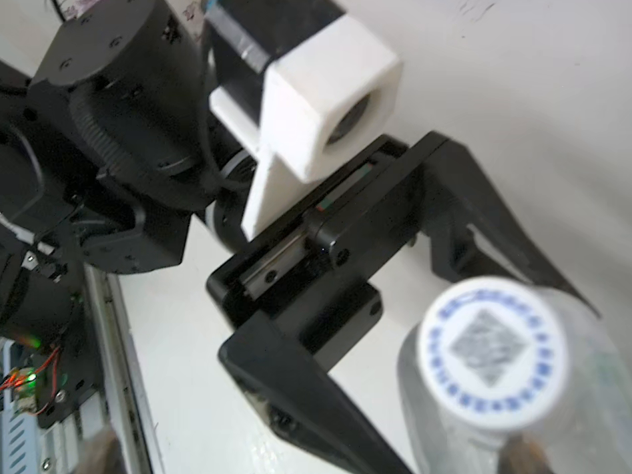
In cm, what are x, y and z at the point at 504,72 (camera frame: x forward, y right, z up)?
(37.9, 15.9, 13.1)

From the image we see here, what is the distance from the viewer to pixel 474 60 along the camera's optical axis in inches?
15.72

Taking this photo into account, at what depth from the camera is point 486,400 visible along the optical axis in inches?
3.53

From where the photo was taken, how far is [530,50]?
378mm

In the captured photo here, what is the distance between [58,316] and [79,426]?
0.320 feet

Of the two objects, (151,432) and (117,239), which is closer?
(117,239)

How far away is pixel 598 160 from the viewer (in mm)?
313

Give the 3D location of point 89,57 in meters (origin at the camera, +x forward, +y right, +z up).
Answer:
(0.170, -0.090, 0.066)

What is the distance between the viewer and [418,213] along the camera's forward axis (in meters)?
0.200

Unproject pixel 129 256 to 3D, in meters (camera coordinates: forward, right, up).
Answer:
(0.252, -0.106, -0.010)

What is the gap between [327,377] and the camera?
0.143 meters

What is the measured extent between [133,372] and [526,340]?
397 mm

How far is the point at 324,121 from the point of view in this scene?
102 mm

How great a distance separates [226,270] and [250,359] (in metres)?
0.035

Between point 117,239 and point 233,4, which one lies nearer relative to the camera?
point 233,4

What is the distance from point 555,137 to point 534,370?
0.967 ft

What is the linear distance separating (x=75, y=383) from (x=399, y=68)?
41.9 cm

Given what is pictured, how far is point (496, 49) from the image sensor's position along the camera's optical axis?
394 millimetres

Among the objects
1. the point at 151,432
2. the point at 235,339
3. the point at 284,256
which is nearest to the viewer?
the point at 235,339

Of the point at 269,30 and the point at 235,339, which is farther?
the point at 235,339

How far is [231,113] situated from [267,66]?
0.031 m

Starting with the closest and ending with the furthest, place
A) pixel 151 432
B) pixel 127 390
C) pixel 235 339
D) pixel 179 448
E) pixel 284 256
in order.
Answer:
pixel 235 339
pixel 284 256
pixel 179 448
pixel 151 432
pixel 127 390

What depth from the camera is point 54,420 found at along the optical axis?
0.405 metres
